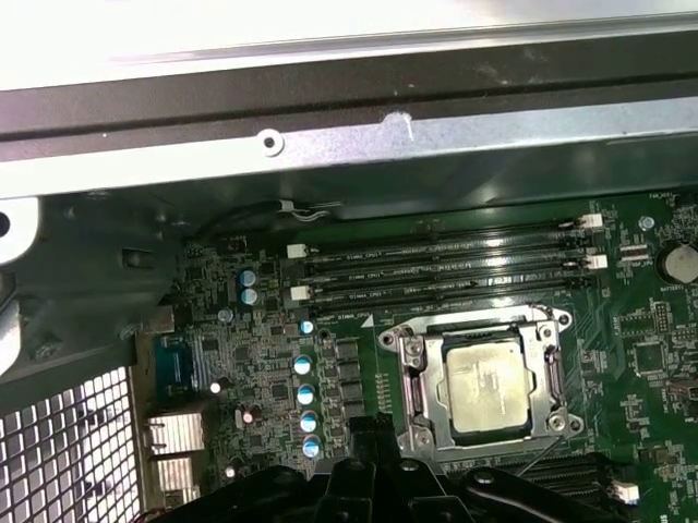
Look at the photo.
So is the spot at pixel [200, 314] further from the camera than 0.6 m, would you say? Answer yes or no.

No.

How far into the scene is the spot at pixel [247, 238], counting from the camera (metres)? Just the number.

0.224

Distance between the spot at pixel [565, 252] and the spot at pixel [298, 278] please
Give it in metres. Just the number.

0.139

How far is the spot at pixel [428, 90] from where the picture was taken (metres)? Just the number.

0.076

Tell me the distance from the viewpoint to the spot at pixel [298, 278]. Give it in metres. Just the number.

0.208

